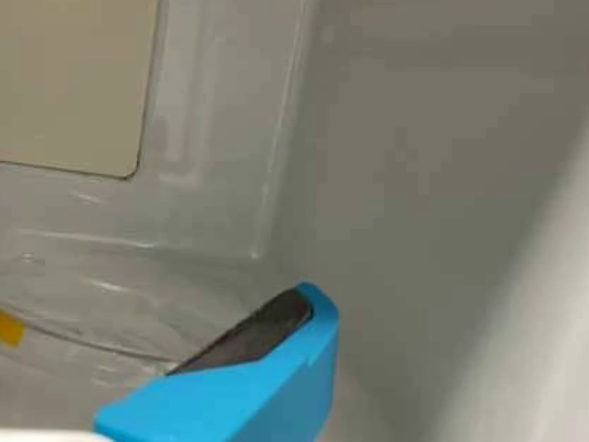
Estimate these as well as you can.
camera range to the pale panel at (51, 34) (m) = 0.299
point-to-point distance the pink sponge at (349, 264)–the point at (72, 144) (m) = Pink sponge not visible
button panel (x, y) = Not in the image
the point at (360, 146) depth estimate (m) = 0.274
